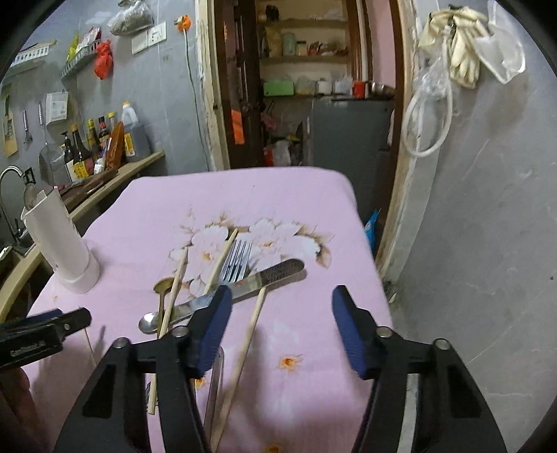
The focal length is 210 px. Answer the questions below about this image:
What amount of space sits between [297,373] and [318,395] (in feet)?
0.072

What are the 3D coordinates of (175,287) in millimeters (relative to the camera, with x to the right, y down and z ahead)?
(-103, 52, 190)

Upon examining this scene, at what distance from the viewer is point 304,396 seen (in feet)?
0.353

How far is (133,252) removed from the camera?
240 millimetres

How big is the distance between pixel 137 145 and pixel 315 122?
0.797 meters

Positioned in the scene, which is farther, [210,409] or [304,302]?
[304,302]

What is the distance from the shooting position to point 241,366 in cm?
12.6

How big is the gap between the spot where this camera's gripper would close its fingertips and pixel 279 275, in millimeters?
64

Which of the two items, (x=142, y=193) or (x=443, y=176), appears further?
(x=443, y=176)

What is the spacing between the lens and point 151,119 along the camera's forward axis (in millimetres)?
634

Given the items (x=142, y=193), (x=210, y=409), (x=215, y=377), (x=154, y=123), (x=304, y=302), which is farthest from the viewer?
(x=154, y=123)

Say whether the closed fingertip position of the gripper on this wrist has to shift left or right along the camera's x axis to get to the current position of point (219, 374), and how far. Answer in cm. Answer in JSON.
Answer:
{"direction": "left", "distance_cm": 4.3}

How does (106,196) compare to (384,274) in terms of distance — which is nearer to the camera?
(106,196)

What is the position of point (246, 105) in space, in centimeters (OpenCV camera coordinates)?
(-22.9, -87.9, 125.4)

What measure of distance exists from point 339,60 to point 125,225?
204.3cm

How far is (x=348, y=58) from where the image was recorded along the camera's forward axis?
1324 mm

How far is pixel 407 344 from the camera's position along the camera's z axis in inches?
2.61

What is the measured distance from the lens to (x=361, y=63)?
4.092 feet

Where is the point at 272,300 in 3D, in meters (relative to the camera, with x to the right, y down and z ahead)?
(-0.006, 0.055, 0.176)

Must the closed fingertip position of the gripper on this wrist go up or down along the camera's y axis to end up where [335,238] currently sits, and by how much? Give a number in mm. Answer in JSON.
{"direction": "up", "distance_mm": 33}

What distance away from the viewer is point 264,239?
245 mm

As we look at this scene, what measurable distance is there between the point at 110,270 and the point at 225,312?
0.220 metres

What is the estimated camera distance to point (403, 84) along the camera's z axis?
519 millimetres

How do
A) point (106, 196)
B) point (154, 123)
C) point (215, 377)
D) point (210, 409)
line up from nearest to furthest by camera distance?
point (210, 409) < point (215, 377) < point (106, 196) < point (154, 123)

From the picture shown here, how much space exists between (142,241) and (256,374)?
0.795 feet

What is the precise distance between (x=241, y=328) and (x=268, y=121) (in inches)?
67.42

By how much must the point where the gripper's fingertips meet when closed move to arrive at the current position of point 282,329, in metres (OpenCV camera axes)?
(0.001, 0.035, 0.023)
